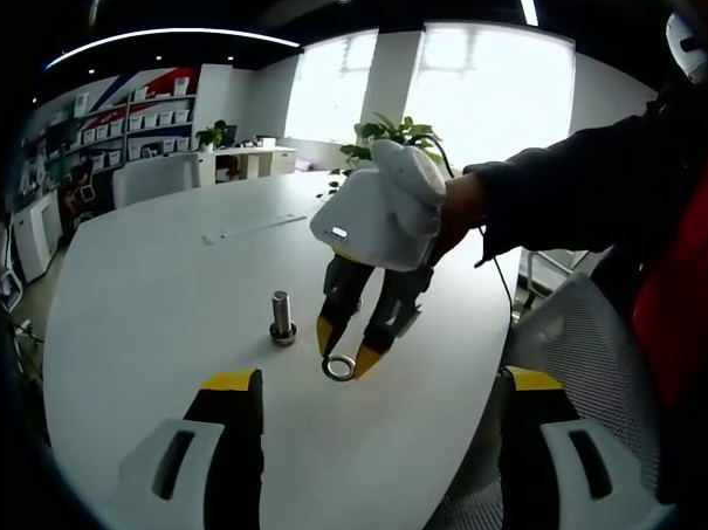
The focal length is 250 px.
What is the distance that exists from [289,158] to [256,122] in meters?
2.095

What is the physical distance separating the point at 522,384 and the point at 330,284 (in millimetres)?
177

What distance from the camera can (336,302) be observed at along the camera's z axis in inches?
8.94

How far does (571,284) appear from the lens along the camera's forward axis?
0.260 meters

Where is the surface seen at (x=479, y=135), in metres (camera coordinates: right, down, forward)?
(1.264, -1.349, 2.057)

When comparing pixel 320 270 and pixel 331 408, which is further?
pixel 320 270

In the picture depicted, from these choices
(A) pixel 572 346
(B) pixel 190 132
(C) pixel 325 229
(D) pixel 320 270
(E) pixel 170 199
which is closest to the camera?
(C) pixel 325 229

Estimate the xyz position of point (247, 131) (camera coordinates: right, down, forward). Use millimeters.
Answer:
(-2318, -2812, 4373)

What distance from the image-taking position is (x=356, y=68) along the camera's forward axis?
8.790ft

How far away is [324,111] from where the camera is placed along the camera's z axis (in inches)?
126.86

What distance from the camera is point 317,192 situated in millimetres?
985

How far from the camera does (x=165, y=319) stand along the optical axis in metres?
0.274

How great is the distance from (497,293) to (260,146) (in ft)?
12.113

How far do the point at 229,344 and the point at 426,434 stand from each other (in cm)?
24.9

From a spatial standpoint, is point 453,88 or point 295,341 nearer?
point 295,341

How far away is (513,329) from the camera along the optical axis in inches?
13.98

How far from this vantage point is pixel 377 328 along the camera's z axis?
203 mm

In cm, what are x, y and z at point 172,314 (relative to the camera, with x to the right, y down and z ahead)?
(-26.8, 7.1, 28.7)

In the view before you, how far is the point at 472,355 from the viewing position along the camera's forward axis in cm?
30.6

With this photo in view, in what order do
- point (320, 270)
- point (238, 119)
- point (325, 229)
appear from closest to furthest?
point (325, 229), point (320, 270), point (238, 119)

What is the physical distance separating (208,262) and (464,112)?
8.872 feet

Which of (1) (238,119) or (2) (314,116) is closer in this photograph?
(2) (314,116)

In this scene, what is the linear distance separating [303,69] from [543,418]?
186.12 inches
